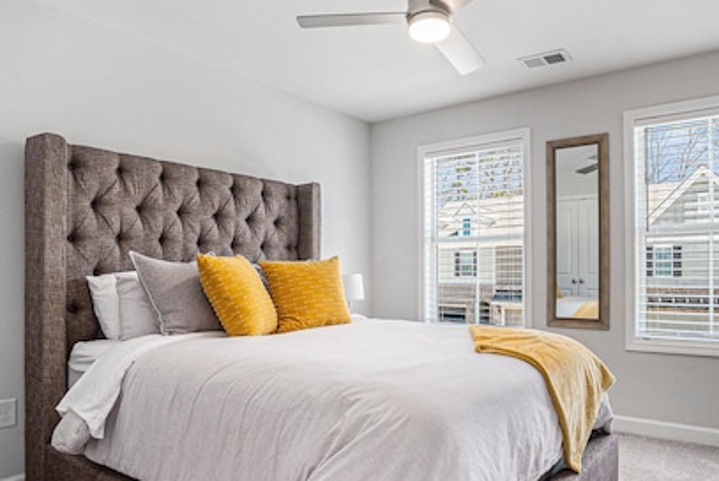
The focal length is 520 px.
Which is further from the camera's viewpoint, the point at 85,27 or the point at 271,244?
the point at 271,244

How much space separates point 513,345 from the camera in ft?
6.32

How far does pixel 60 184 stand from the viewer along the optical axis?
2.61 m

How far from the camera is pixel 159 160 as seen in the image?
321 cm

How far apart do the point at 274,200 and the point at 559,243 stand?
2037 mm

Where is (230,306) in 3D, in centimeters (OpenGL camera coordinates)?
(-60, -32, -255)

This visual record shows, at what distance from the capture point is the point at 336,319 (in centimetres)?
292

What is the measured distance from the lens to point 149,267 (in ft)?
8.77

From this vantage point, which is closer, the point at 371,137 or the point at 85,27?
the point at 85,27

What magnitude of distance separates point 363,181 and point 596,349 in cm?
242

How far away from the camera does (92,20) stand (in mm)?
3005

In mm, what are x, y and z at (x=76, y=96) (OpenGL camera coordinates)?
(-1456, 744, -2961)

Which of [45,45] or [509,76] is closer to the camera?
[45,45]

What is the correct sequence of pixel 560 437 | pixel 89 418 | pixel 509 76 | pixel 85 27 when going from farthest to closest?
pixel 509 76 > pixel 85 27 > pixel 89 418 > pixel 560 437

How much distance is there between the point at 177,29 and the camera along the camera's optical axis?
306 cm

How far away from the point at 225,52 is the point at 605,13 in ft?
7.21

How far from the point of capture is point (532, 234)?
3.73 meters

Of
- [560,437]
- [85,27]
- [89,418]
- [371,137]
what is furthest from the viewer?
[371,137]

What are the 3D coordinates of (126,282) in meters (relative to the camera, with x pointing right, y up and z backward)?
(-1.13, -0.21, -2.72)

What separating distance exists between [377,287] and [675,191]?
98.9 inches

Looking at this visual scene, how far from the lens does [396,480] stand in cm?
119

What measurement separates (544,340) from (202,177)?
7.35 feet

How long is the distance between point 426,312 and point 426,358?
2.59m
